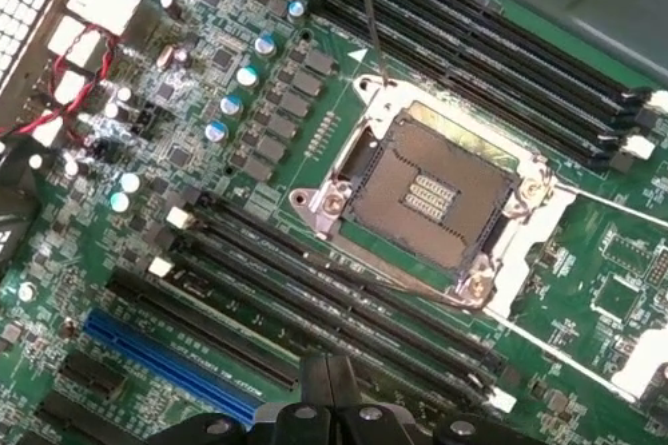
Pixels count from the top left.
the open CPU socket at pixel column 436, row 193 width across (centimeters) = 9
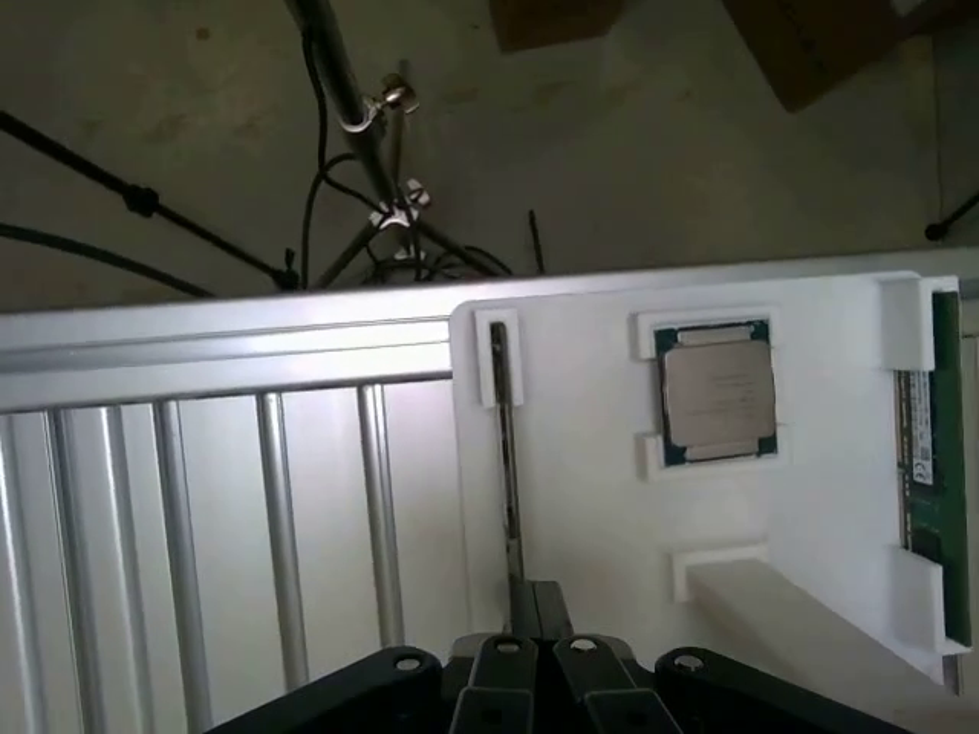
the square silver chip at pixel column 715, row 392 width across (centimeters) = 4
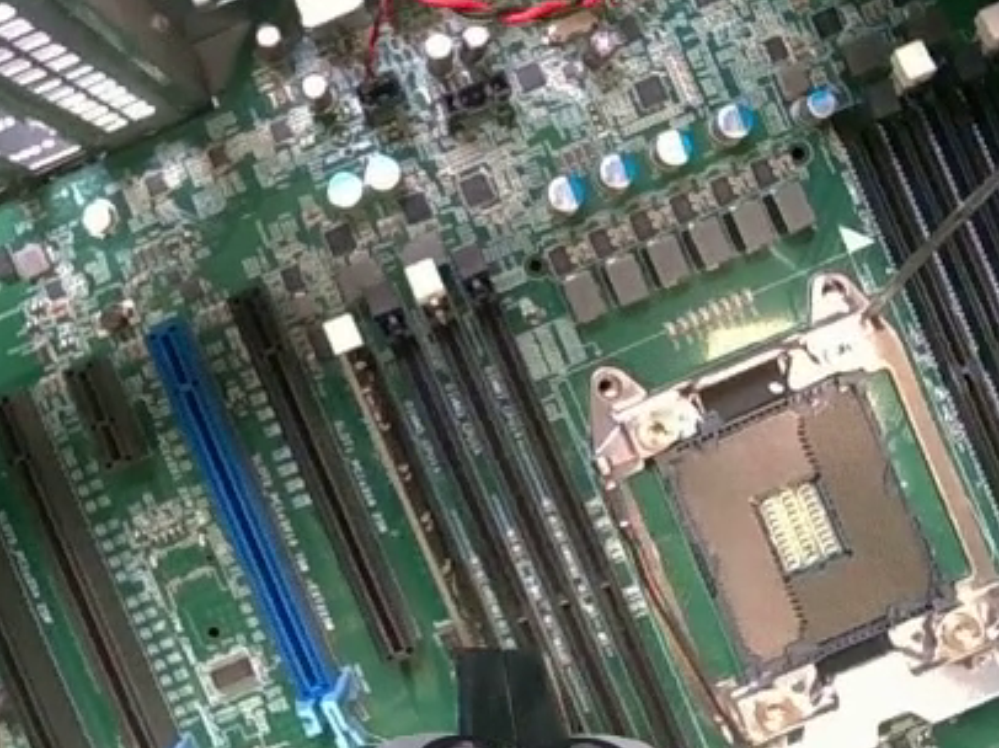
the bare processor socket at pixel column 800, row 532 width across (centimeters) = 5
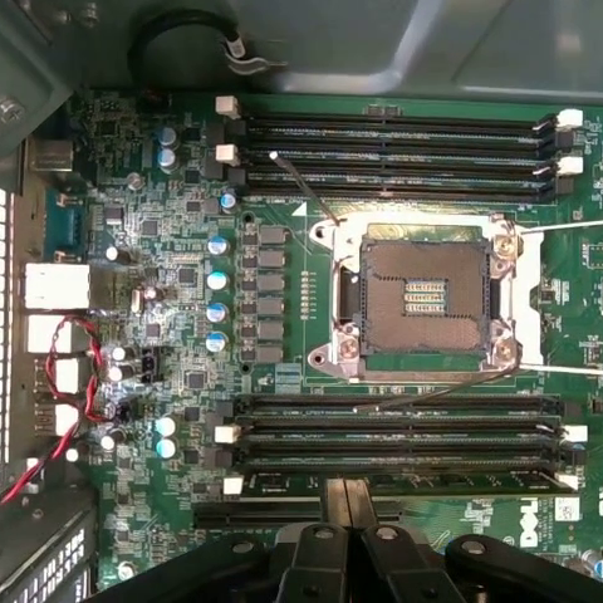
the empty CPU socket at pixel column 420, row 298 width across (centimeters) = 6
